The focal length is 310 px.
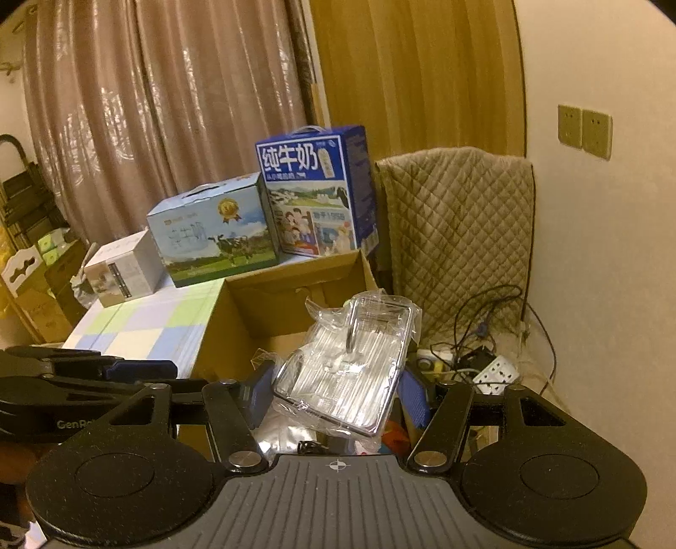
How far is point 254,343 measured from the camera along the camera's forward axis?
0.512 meters

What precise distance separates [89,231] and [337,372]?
2.132m

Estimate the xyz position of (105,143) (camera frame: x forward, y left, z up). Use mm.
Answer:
(1279, 1292, 837)

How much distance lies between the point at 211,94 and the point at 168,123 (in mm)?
256

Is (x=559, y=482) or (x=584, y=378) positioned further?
(x=584, y=378)

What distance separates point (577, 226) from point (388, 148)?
46.6 centimetres

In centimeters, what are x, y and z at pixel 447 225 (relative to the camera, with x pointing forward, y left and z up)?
(70.8, -26.1, 16.1)

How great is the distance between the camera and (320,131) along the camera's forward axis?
55.9 centimetres

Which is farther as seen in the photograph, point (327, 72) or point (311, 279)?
point (327, 72)

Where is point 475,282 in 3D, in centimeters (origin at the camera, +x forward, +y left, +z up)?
(78.3, -36.6, 2.9)

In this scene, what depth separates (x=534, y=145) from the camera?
24.26 inches

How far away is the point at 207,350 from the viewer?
1.146ft

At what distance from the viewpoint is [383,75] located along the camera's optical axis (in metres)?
0.570

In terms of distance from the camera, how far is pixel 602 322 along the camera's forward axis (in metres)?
0.487

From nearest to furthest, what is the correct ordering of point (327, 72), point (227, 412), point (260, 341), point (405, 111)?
1. point (227, 412)
2. point (260, 341)
3. point (327, 72)
4. point (405, 111)

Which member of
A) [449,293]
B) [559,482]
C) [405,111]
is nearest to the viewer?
[559,482]

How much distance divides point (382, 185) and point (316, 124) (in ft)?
2.929

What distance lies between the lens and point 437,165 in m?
0.652

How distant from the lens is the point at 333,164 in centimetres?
55.1

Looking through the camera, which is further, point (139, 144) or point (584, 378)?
point (139, 144)

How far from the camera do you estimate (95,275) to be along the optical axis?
64.9 centimetres

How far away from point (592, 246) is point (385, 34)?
0.629 meters

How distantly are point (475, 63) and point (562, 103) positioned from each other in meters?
0.224
